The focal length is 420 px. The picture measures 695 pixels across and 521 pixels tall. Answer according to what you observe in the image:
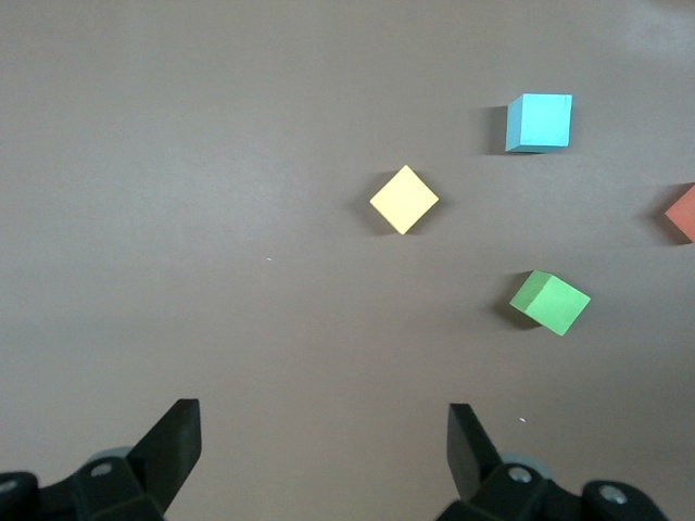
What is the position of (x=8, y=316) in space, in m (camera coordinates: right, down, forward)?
(-0.522, 0.078, 0.635)

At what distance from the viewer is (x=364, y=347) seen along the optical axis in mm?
615

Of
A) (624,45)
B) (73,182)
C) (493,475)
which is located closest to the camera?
(493,475)

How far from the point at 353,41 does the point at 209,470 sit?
0.666m

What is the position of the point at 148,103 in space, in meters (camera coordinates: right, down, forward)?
(-0.288, -0.229, 0.593)

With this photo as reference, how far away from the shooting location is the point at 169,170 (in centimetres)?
60.1

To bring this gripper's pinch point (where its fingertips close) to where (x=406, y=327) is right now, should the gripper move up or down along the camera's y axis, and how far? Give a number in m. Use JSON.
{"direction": "down", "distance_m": 0.027}

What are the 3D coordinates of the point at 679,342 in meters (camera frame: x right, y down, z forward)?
(0.467, 0.110, 0.593)

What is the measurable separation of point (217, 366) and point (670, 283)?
66.1 centimetres

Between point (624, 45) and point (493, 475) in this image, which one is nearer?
point (493, 475)

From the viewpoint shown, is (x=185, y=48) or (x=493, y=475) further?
(x=185, y=48)

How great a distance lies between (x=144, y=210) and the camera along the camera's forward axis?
1.998 feet

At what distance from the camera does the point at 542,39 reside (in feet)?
1.839

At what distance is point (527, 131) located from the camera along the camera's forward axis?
0.516 metres

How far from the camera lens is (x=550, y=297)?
526 mm

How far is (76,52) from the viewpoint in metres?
0.590

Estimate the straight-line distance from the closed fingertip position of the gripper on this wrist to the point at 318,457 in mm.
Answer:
526

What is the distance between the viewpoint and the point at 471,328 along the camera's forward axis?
605 mm

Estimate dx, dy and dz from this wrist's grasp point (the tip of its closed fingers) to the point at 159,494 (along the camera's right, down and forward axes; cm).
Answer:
(-4.6, 0.6, -4.1)

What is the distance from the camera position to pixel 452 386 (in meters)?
0.615

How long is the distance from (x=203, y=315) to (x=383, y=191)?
32.2cm

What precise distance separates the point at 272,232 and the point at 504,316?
35.3 cm

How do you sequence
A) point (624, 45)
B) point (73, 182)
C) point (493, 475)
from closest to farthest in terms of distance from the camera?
point (493, 475), point (624, 45), point (73, 182)

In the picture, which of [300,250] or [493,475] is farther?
[300,250]

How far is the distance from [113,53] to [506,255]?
0.623 m

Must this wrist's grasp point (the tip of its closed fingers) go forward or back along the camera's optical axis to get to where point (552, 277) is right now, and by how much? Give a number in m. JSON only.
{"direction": "forward", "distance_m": 0.360}

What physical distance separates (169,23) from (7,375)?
22.92 inches
